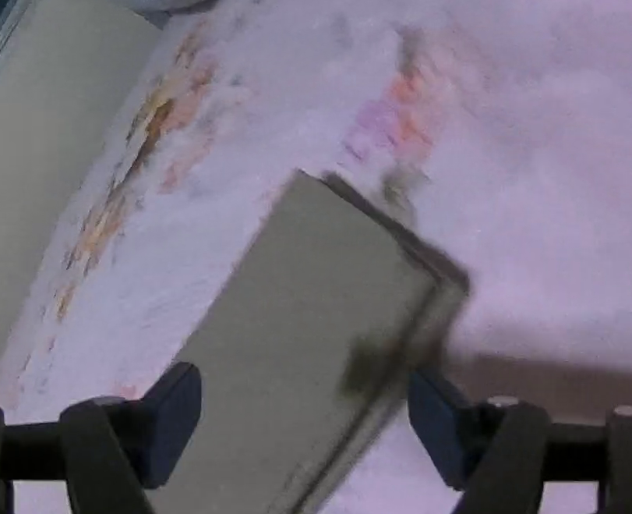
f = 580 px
Operator: How much distance separates the camera from point (436, 64) (mm)?
Robot: 271 mm.
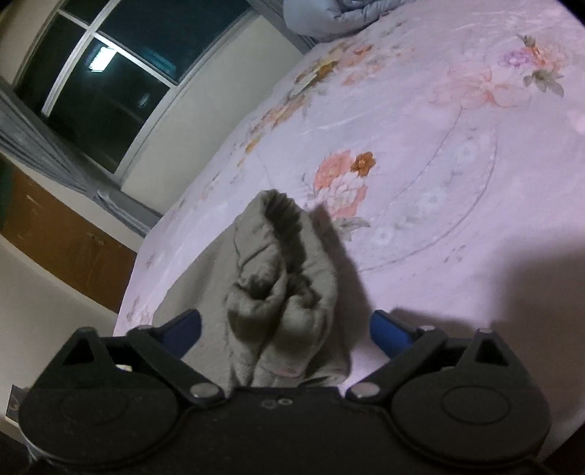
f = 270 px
Operator: How much distance separates the camera from point (89, 72) (mm)?
Robot: 1240 mm.
